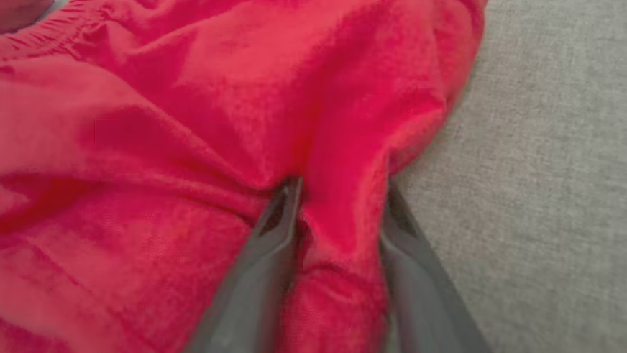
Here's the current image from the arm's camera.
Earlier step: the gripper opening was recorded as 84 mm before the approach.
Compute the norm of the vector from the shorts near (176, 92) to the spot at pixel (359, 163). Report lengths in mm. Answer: around 60 millimeters
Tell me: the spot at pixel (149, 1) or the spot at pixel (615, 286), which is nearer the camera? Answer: the spot at pixel (615, 286)
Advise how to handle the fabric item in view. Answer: Grip a fold of the cloth firmly and move it slowly so it doesn't slip or bunch up.
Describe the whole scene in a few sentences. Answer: A bright red fabric item, with what looks like a gathered elastic edge at the upper left, lies on a grey woven-looking surface. Two dark gripper fingers reach in from the bottom of the view, with a fold of the red fabric between them.
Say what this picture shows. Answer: It shows a close-up of a gripper's two dark fingers around a fold of red cloth on a grey surface.
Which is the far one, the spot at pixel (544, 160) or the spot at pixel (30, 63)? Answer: the spot at pixel (30, 63)
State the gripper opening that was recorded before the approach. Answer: The recorded gripper opening was 84 mm.
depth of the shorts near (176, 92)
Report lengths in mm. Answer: around 111 millimeters
